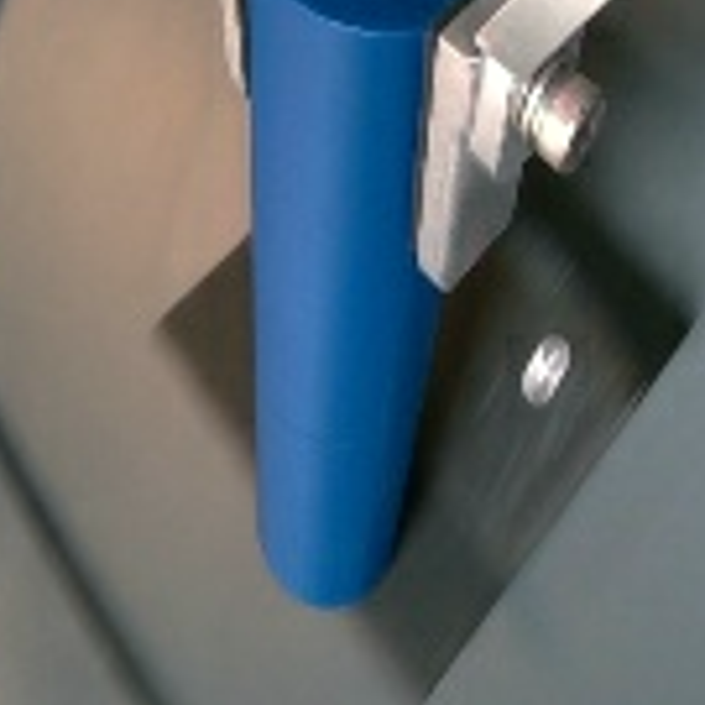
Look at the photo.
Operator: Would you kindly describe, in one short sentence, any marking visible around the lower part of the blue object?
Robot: A faint thin line runs across it.
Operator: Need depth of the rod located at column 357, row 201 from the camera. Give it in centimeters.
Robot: 13.2 cm from the camera.
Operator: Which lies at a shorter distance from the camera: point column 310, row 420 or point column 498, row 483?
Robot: The closer one is point column 310, row 420.
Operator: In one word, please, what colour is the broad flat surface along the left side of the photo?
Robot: Grey
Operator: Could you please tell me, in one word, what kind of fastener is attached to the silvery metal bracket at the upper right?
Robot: Bolt
